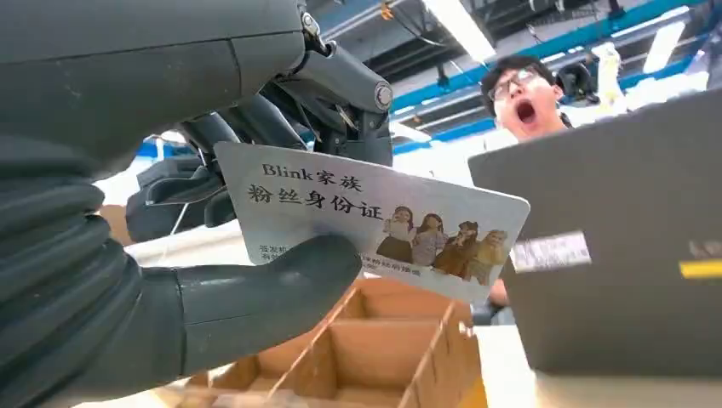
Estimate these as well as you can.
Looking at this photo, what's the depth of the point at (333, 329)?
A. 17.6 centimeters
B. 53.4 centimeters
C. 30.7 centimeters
C
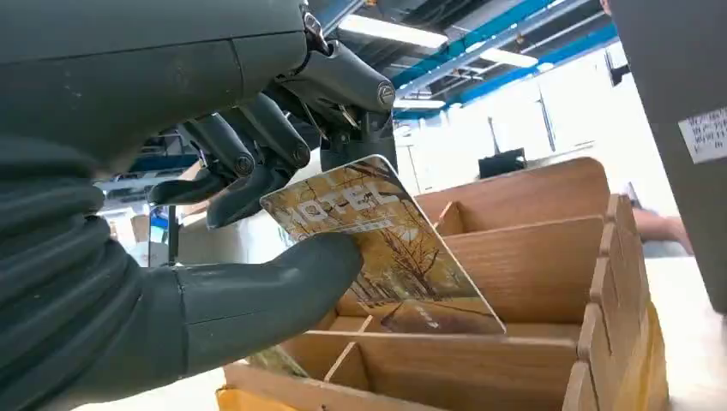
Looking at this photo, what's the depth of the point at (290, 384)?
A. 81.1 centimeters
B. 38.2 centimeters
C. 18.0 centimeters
C
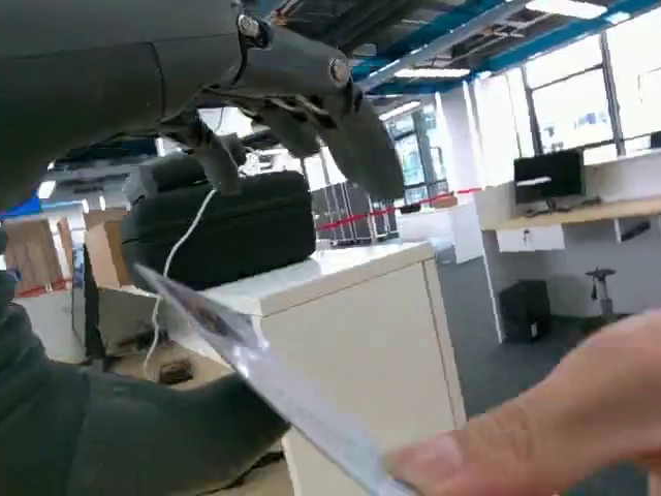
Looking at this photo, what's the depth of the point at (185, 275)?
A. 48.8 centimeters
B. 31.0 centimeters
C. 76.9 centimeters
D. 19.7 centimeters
A
